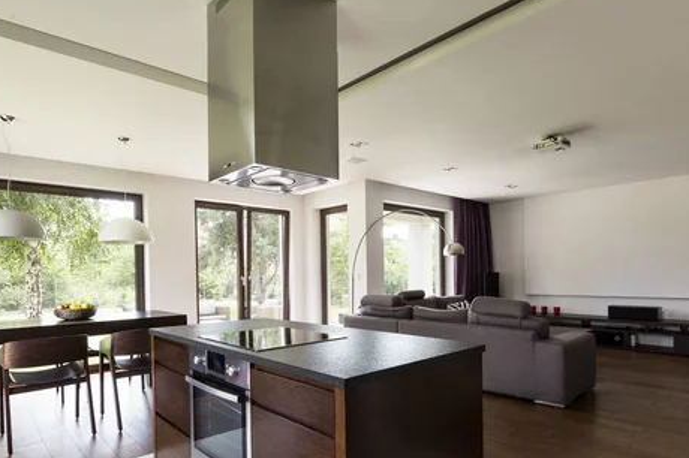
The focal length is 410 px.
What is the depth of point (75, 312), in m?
3.461
